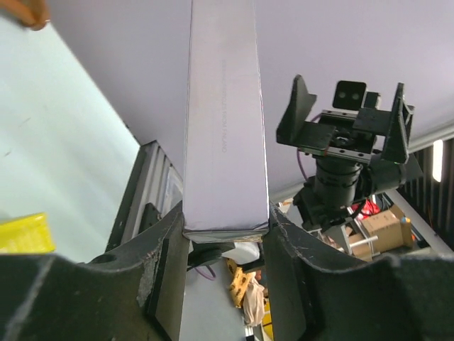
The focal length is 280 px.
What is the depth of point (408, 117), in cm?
29.1
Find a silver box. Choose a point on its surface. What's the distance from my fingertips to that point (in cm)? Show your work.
Where the fingertips would meet: at (226, 205), depth ~ 14.9 cm
Silver box: at (225, 182), depth ~ 12.2 cm
Forward = object depth - fingertip depth = 12.2 - 14.9 = -2.7 cm
Right of the fingertips ~ 0.0 cm
Down from the fingertips ~ -1.3 cm
Distance = sqrt(forward**2 + right**2 + down**2) = sqrt((-2.7)**2 + 0.0**2 + (-1.3)**2) = 3.0 cm
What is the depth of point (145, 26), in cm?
53.9
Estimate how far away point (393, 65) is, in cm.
62.2
